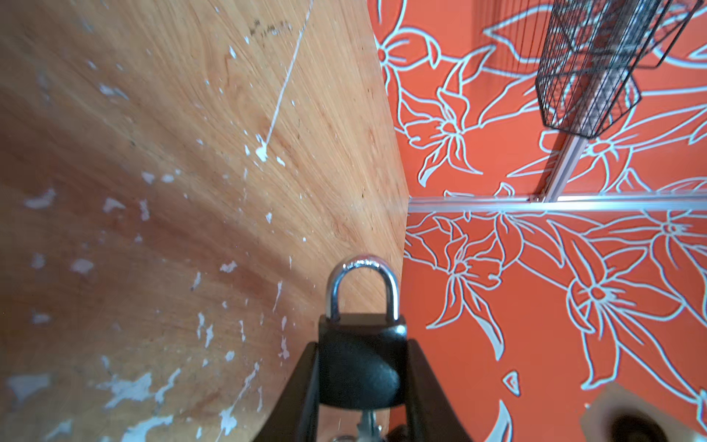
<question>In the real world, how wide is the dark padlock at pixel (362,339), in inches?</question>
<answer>1.2 in</answer>
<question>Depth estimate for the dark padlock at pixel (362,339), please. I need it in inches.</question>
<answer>3.3 in</answer>
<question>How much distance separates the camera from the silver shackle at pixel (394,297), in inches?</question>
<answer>3.4 in</answer>
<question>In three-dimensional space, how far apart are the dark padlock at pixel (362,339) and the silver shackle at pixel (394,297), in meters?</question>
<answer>0.017 m</answer>
